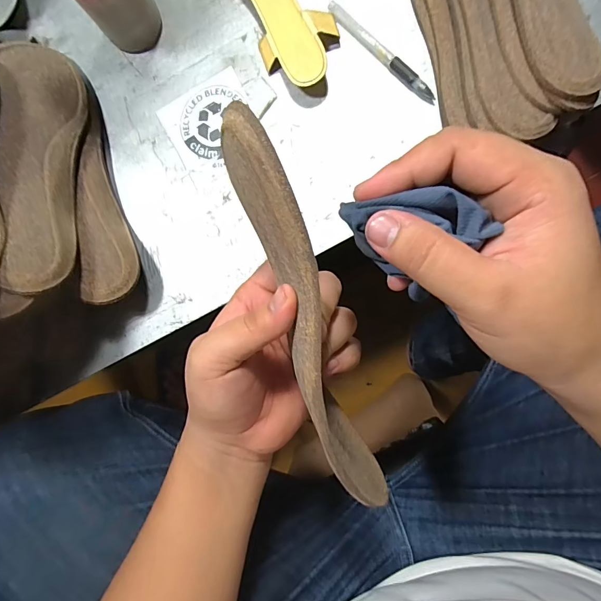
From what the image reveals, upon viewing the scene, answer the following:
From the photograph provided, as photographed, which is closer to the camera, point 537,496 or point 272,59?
point 537,496

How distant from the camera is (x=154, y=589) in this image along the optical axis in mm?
259

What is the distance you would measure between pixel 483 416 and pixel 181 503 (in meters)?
0.274

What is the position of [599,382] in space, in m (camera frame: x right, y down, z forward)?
(0.147, 0.040, 0.193)

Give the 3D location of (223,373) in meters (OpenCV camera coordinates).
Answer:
(-0.045, 0.043, 0.233)

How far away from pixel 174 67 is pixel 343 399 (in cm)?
61.9

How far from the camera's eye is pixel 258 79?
385mm

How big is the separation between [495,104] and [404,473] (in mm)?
358

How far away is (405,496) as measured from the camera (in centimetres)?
39.1

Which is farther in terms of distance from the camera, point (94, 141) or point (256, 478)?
point (94, 141)

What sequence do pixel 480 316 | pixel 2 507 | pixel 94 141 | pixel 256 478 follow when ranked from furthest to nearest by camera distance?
1. pixel 94 141
2. pixel 2 507
3. pixel 256 478
4. pixel 480 316

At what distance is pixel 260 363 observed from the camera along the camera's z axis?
26.9cm

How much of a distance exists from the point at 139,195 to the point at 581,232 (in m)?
0.370

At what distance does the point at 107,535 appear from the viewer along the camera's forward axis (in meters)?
0.322

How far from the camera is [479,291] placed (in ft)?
0.556

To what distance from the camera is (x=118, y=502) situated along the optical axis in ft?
1.096

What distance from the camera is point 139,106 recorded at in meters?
0.399

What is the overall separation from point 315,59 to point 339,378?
1.880 feet

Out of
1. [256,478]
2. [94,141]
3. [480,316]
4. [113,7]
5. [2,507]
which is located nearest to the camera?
[480,316]

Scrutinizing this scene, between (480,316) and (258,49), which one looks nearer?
(480,316)

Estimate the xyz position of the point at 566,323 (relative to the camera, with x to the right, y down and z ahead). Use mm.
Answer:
(116, 10, 172)

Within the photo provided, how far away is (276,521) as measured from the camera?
0.384 meters

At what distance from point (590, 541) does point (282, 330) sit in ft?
0.992
